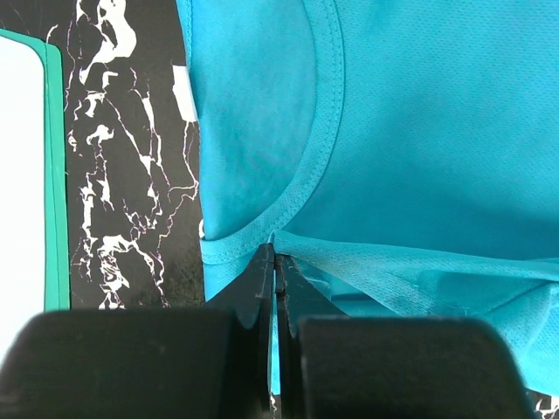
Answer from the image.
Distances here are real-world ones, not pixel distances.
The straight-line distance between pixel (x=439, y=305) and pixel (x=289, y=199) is 8 centimetres.
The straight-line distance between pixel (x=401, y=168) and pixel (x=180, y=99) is 13 centimetres.
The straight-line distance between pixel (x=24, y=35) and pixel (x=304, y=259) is 22 centimetres.
